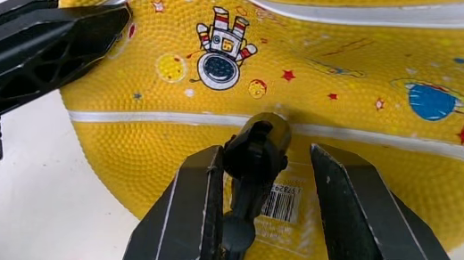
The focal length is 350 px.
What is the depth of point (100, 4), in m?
0.122
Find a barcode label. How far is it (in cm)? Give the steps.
Pixel: (281, 206)
Endpoints: (278, 219), (286, 185)
Apparent size = √((286 - 278)² + (219 - 185)²) = 35 px
Actual size ≈ 1.3 cm
Distance from the camera = focal length · actual size / apparent size = 350 · 1.3 / 35 = 13.0 cm
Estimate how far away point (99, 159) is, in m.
0.148
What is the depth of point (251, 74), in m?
0.132
